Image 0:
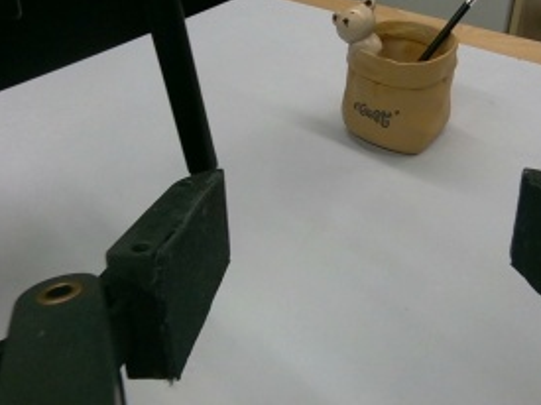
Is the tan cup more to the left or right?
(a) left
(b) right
b
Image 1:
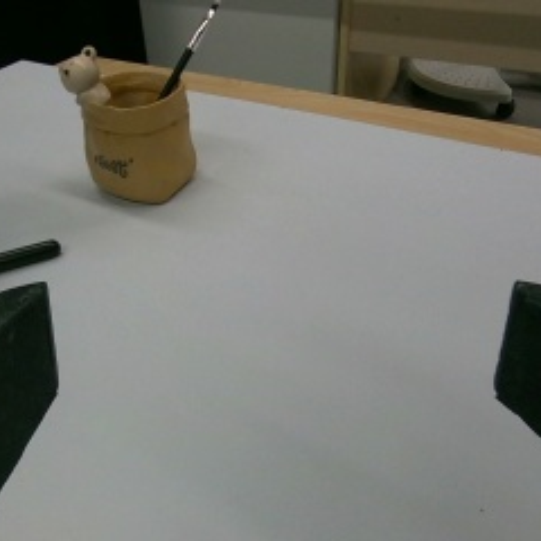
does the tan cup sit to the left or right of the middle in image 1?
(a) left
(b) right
a
